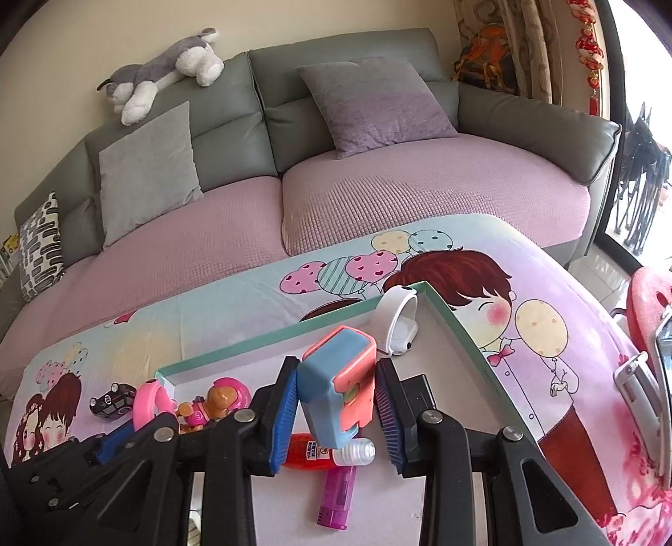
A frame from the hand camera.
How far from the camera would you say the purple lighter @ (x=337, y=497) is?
About 13.7 cm.
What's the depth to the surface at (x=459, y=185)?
Around 47.9 cm.
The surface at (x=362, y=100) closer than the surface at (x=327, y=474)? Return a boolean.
False
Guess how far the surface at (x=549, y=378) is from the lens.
About 16.4 cm from the camera.
